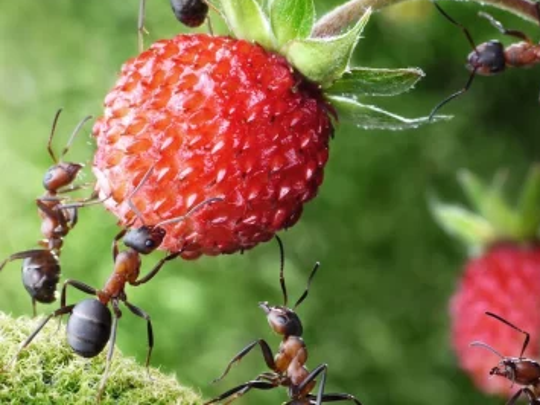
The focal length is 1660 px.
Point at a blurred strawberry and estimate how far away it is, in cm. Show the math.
Location: (520, 277)
Edge pixels: (502, 393), (539, 168)
Span in the image = √((539 − 502)² + (393 − 168)²) = 228 px
Real span ≈ 1.6 cm
Depth = focal length × real span / span in the image = 1660 × 1.6 / 228 = 11.6 cm
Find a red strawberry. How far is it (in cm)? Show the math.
Location: (212, 142)
Edge pixels: (96, 127), (327, 154)
Span in the image = √((327 − 96)² + (154 − 127)²) = 233 px
Real span ≈ 1.1 cm
Depth = focal length × real span / span in the image = 1660 × 1.1 / 233 = 7.8 cm
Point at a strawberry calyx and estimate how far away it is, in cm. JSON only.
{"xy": [525, 215], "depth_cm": 11.6}
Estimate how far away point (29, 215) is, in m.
0.121
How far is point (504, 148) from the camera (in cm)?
13.5
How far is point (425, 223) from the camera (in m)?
0.131
